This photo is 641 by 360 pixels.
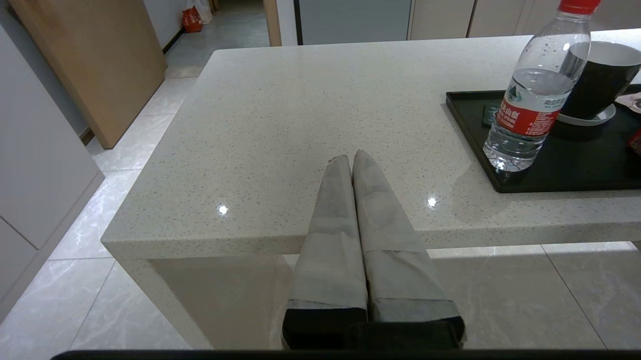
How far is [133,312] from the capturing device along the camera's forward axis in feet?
4.034

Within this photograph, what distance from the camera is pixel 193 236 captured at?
0.375 m

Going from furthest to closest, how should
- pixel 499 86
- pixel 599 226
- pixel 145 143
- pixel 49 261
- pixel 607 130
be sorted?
pixel 145 143 → pixel 49 261 → pixel 499 86 → pixel 607 130 → pixel 599 226

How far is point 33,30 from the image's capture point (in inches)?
58.30

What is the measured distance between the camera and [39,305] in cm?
127.2

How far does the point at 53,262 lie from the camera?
141.2cm

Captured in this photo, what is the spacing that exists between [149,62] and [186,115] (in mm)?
2455

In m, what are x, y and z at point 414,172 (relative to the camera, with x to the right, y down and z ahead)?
(0.130, -0.018, 0.451)

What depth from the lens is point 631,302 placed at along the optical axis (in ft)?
3.767

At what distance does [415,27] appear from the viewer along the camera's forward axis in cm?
191.8

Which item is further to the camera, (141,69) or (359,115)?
(141,69)

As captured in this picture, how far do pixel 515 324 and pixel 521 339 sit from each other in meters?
0.052

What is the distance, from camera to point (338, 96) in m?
0.618

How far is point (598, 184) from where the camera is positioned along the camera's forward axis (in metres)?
0.406

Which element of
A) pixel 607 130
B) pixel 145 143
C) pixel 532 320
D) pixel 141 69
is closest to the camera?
pixel 607 130

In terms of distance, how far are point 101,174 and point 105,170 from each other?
0.086 m

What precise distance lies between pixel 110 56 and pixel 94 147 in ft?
1.936

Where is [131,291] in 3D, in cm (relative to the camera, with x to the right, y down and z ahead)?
(-77.2, 43.4, 129.2)

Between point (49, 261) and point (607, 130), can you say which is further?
point (49, 261)

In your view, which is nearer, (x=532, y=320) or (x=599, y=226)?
(x=599, y=226)

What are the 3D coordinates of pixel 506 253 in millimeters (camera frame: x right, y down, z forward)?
(743, 278, 1293)

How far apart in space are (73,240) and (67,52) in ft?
3.209

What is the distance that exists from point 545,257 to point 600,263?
201 mm
